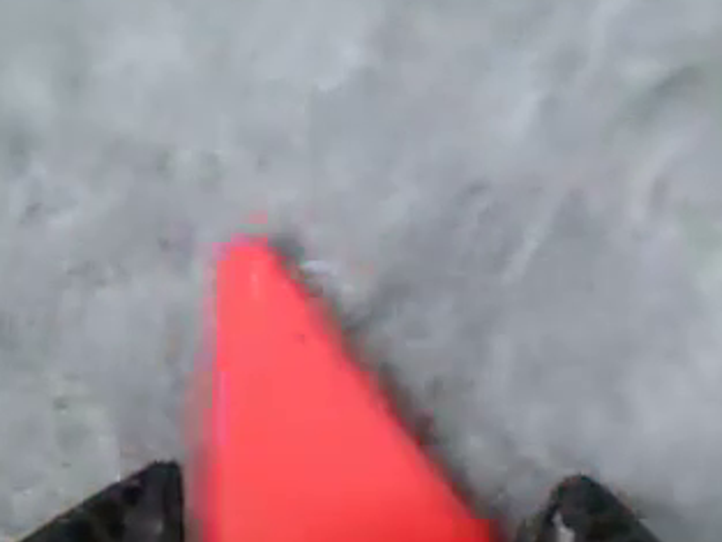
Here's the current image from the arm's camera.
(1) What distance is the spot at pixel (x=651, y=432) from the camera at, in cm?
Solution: The spot at pixel (x=651, y=432) is at a depth of 11.6 centimeters.
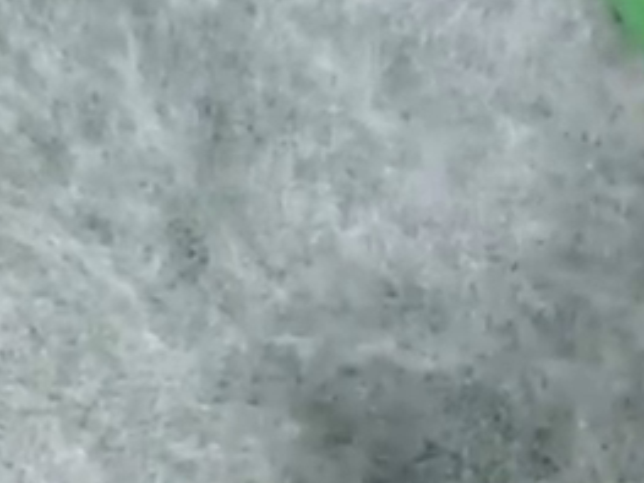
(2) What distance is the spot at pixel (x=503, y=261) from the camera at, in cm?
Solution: The spot at pixel (x=503, y=261) is at a depth of 13.9 centimeters.
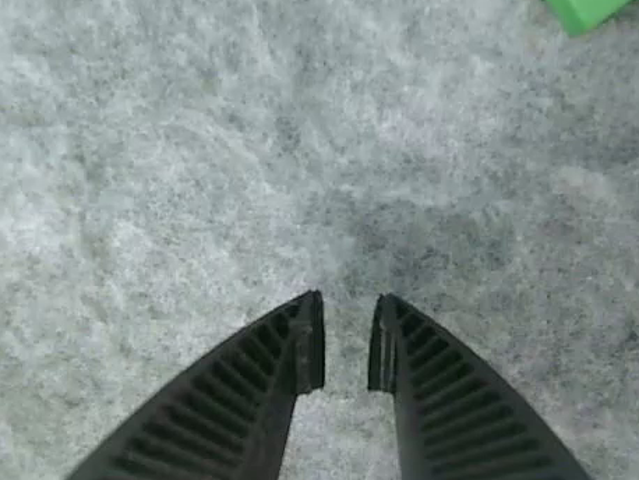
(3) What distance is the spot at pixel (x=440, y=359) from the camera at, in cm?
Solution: The spot at pixel (x=440, y=359) is at a depth of 10.7 centimeters.
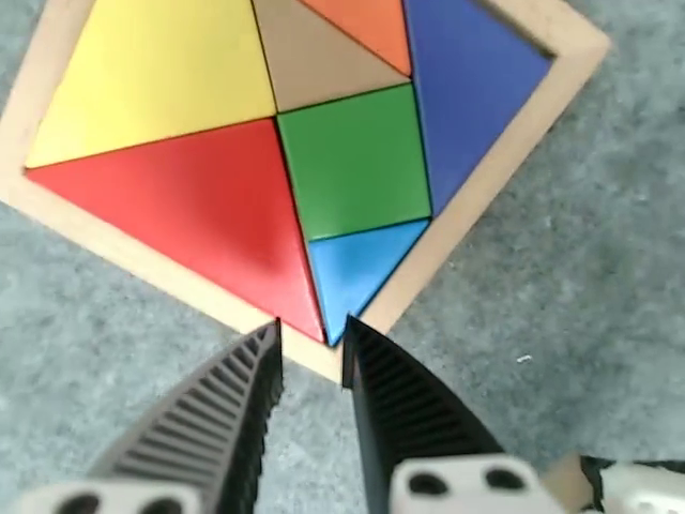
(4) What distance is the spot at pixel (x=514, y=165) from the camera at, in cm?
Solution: The spot at pixel (x=514, y=165) is at a depth of 13.7 centimeters.
